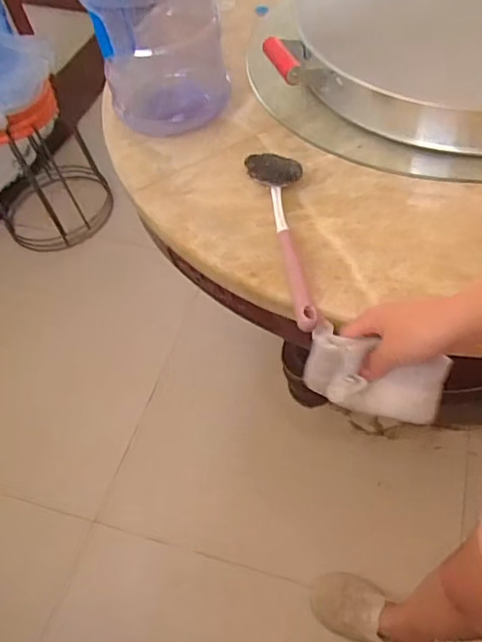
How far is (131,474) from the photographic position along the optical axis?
1.399 metres

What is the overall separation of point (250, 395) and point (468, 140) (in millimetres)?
857

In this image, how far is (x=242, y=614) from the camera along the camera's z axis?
128.3 cm

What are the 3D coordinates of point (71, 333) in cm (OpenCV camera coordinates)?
(-51.0, 3.4, 174.5)

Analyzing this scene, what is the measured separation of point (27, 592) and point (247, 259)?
3.187 ft

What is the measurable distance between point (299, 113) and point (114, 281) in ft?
3.453

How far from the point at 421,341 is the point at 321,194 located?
1.348 feet

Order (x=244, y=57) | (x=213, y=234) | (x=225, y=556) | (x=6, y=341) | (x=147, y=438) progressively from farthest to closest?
(x=6, y=341) > (x=147, y=438) > (x=225, y=556) > (x=244, y=57) > (x=213, y=234)

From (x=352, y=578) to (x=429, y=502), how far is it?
0.248 metres

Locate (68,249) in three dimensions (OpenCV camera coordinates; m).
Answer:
(-0.556, -0.238, 1.838)

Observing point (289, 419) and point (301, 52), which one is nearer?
point (301, 52)

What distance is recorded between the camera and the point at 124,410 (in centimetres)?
152.4

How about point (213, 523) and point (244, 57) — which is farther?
point (213, 523)

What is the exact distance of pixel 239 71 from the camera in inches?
39.55

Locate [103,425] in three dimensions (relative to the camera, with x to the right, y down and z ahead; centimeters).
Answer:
(-35.6, 26.9, 151.9)

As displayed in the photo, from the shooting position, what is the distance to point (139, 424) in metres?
1.476

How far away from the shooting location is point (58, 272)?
5.989ft

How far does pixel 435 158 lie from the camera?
0.780m

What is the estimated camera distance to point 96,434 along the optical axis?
1510mm

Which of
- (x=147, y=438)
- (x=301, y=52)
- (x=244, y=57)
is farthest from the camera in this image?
(x=147, y=438)

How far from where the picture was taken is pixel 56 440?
1.523m

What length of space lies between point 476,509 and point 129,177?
1013 mm

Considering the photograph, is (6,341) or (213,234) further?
(6,341)
